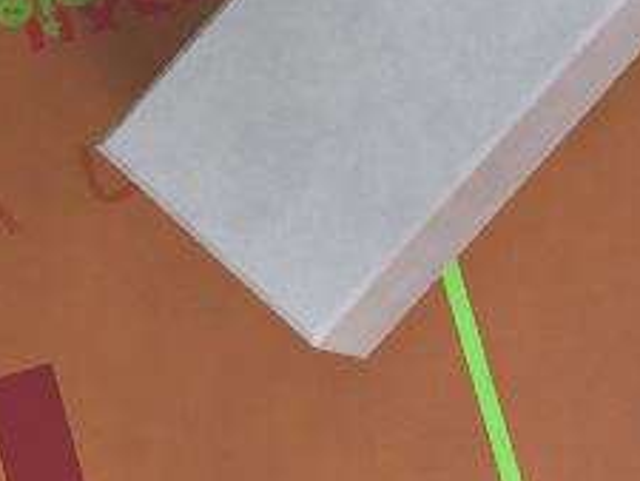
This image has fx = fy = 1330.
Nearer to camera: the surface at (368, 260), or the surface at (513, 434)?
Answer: surface at (368, 260)
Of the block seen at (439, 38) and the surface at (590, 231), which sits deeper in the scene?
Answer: surface at (590, 231)
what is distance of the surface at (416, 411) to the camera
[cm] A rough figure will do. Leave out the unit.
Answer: 25
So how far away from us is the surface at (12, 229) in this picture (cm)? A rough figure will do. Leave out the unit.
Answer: 27
